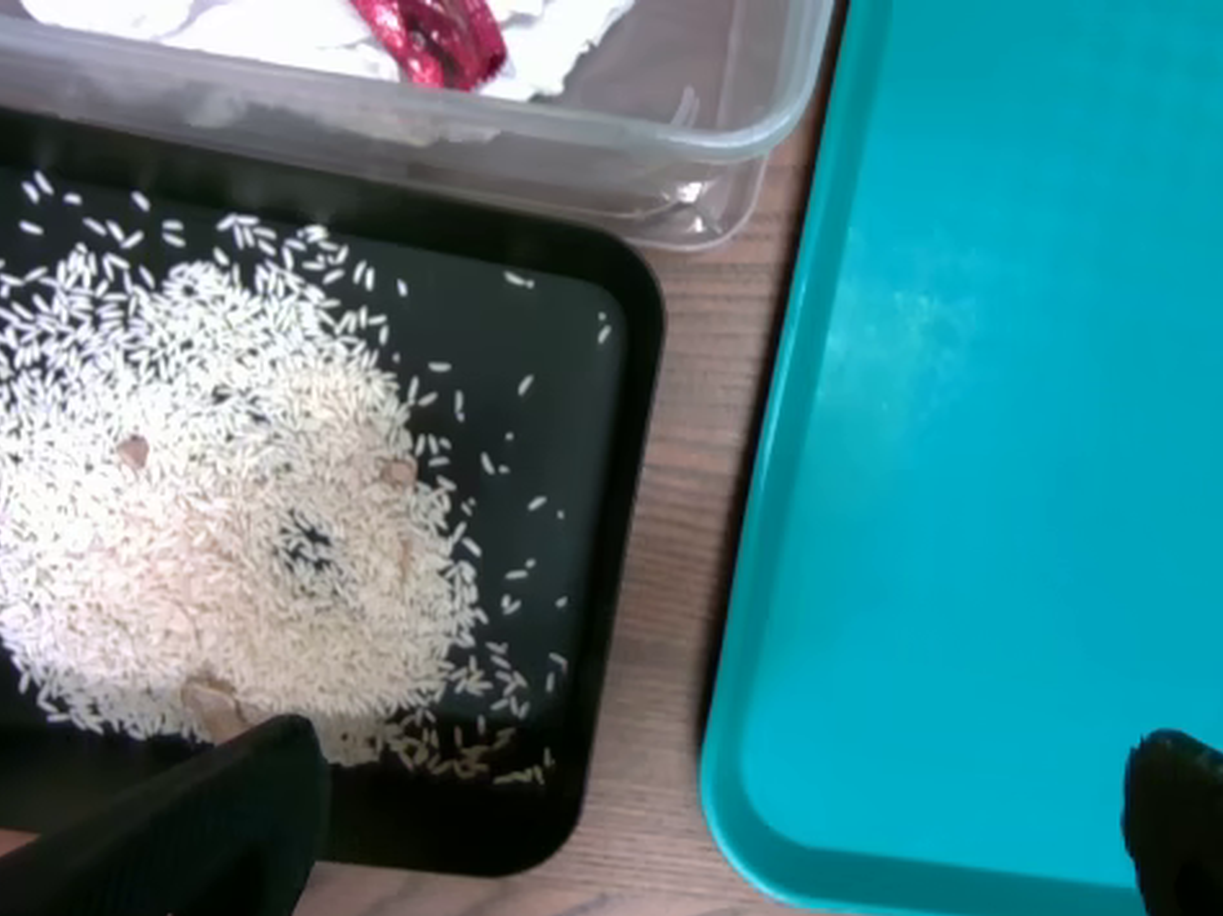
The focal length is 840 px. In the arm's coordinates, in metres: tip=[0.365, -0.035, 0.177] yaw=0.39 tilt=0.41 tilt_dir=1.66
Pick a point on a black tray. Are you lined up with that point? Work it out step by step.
Black tray: pixel (9, 772)
Spot straight below the gripper: (654, 531)
Offset right in the image ≈ -0.193 m
Offset up in the image ≈ -0.071 m
Image right, in the arm's axes = (cos(yaw), sin(yaw)) = (cos(0.39), sin(0.39)) = (0.925, 0.380)
Image up, in the arm's axes = (-sin(yaw), cos(yaw)) = (-0.380, 0.925)
Move = offset right × image right + offset up × image up = -0.193 × (0.925, 0.380) + (-0.071) × (-0.380, 0.925) = (-0.152, -0.139) m
Goal = tip + move = (0.365, -0.035) + (-0.152, -0.139) = (0.213, -0.174) m
Length of the move = √((-0.152)² + (-0.139)²) = 0.206 m
Lined up (within 0.02 m)? 0.206 ≥ 0.02, so no
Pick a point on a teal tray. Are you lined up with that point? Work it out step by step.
Teal tray: pixel (1154, 486)
Spot straight below the gripper: (654, 531)
Offset right in the image ≈ 0.177 m
Offset up in the image ≈ 0.015 m
Image right, in the arm's axes = (cos(yaw), sin(yaw)) = (cos(0.39), sin(0.39)) = (0.925, 0.380)
Image up, in the arm's axes = (-sin(yaw), cos(yaw)) = (-0.380, 0.925)
Move = offset right × image right + offset up × image up = 0.177 × (0.925, 0.380) + 0.015 × (-0.380, 0.925) = (0.158, 0.081) m
Goal = tip + move = (0.365, -0.035) + (0.158, 0.081) = (0.523, 0.046) m
Length of the move = √(0.158² + 0.081²) = 0.178 m
Lined up (within 0.02 m)? 0.178 ≥ 0.02, so no
